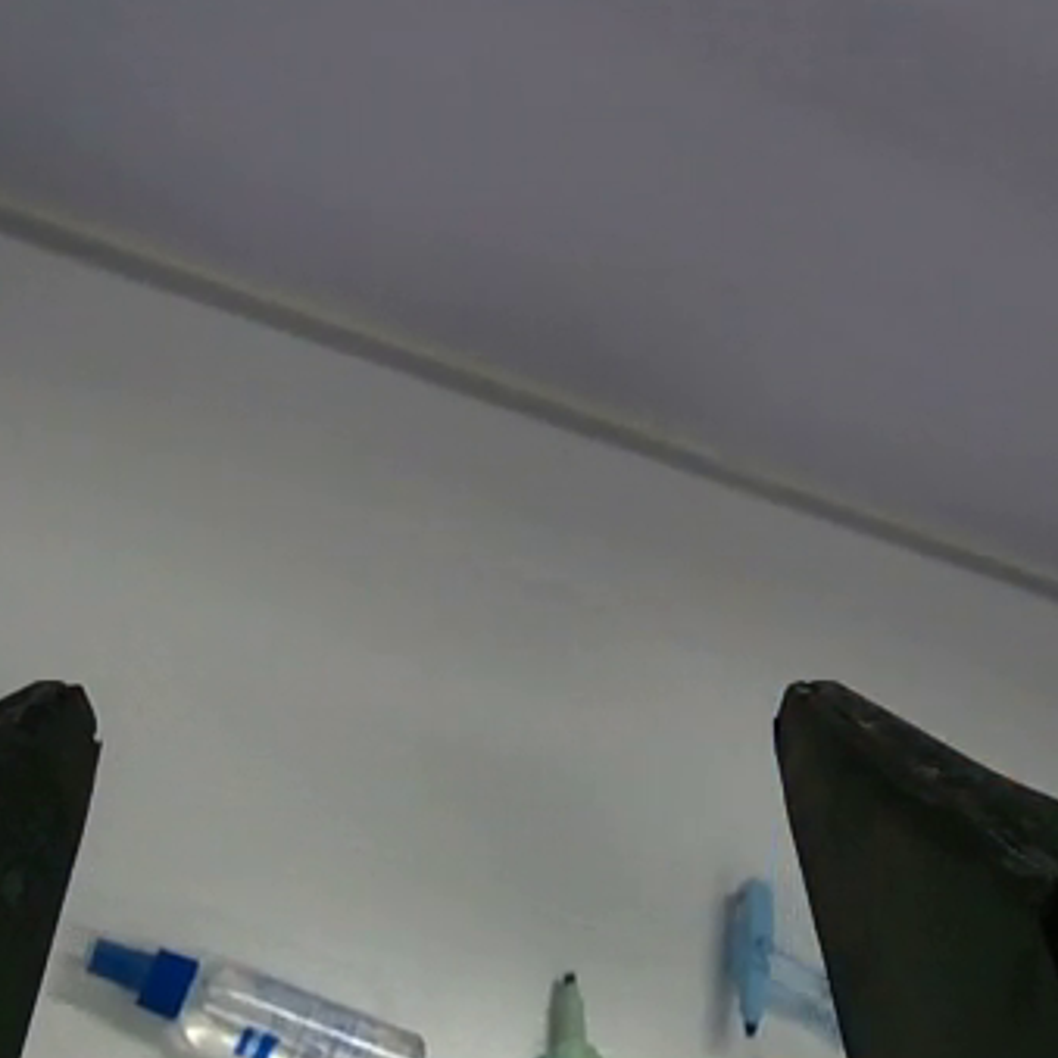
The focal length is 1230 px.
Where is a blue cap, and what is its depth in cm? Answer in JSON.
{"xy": [154, 975], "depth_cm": 43.0}
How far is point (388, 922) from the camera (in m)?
0.501
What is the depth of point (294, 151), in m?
0.668
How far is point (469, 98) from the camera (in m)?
0.638
